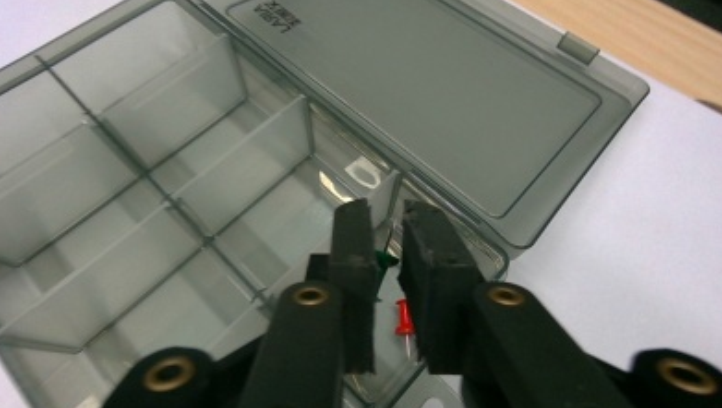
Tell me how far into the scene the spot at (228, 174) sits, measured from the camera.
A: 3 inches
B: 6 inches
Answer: B
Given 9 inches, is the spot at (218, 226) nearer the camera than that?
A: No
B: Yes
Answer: B
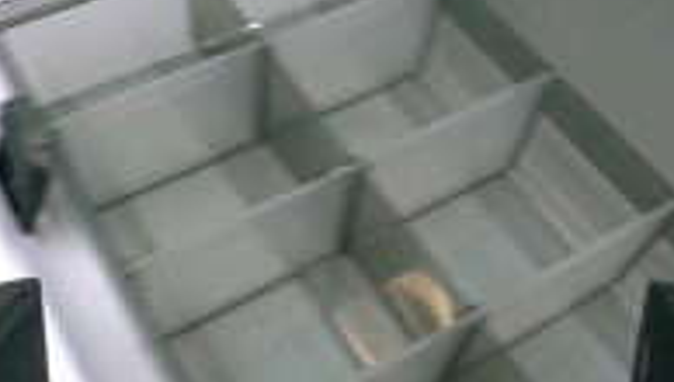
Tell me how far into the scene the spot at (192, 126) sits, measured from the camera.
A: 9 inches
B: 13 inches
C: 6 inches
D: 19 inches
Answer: A
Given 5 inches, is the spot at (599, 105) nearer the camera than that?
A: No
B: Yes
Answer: A
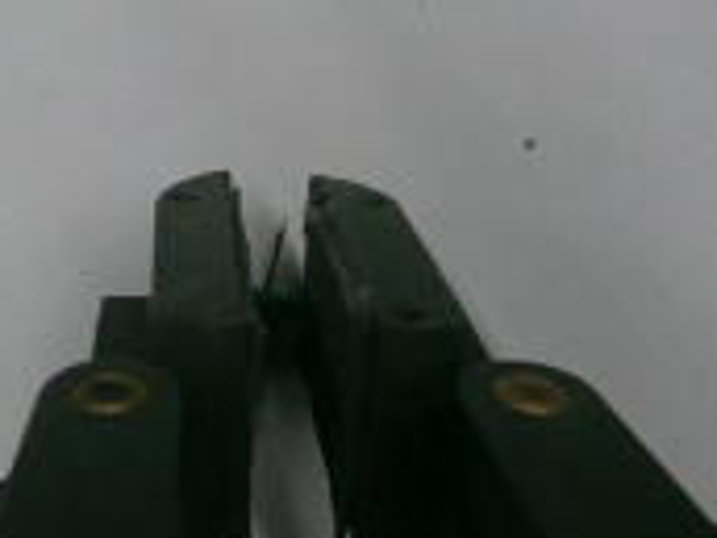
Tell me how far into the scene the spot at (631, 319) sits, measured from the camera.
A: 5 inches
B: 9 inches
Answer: A
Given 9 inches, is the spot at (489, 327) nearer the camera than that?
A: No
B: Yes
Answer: B
